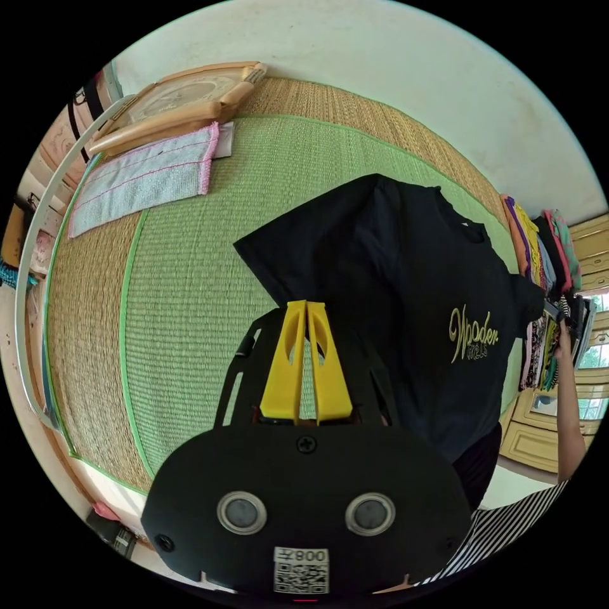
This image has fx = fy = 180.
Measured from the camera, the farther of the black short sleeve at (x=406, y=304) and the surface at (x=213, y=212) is the black short sleeve at (x=406, y=304).
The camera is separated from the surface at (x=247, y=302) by 7.6 inches.
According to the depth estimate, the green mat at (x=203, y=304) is 7.1 inches from the camera.
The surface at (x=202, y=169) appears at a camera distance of 6.6 inches.
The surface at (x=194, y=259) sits 7.0 inches from the camera.
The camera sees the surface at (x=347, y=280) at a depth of 8.7 inches.
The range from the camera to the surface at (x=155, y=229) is 6.5 inches.
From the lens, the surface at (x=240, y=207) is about 7.7 inches away.
